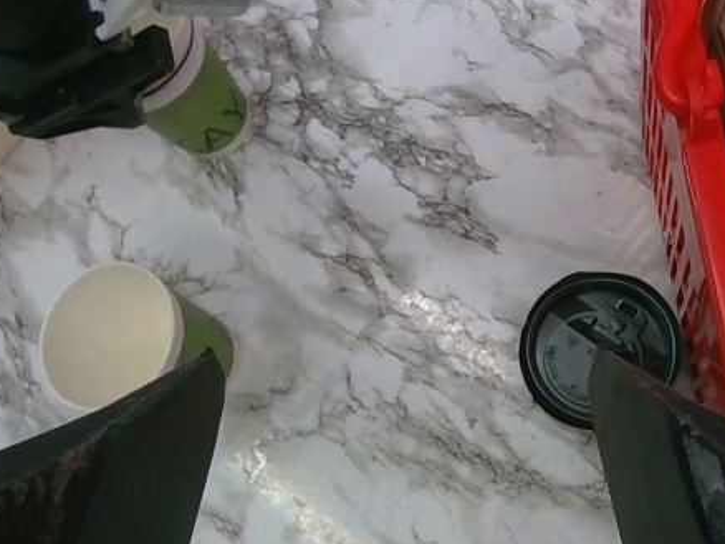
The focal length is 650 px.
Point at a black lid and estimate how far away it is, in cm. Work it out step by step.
Location: (611, 310)
Endpoints: (527, 383), (666, 302)
Span in pixels = sqrt((666 - 527)**2 + (383 - 302)**2) = 161 px
Actual span ~ 9.5 cm
Distance = focal length * actual span / span in pixels = 650 * 9.5 / 161 = 38.4 cm
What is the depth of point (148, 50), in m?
0.297
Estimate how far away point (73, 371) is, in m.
0.389
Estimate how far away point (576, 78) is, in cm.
48.0
